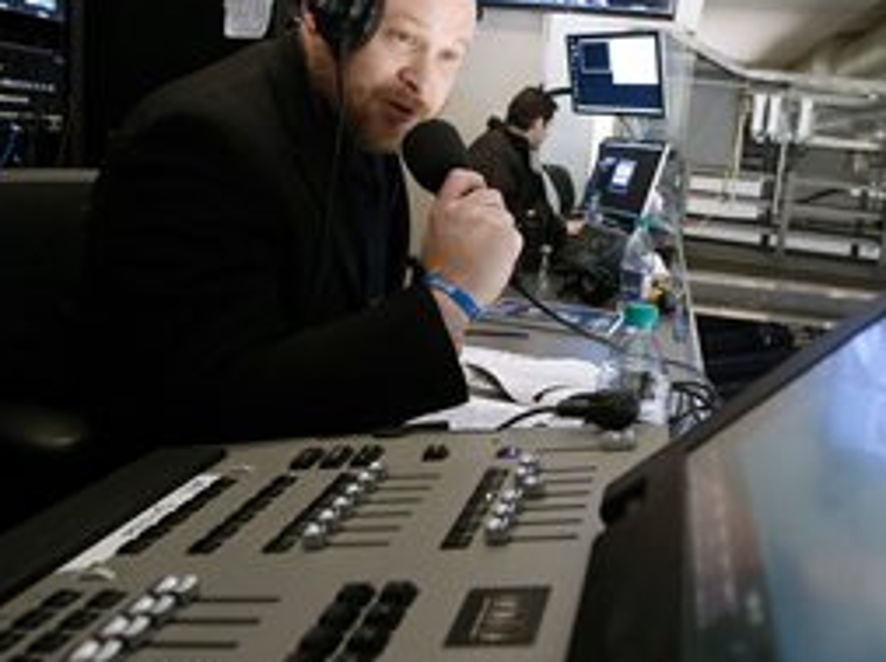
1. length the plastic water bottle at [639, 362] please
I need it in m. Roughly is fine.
0.2 meters
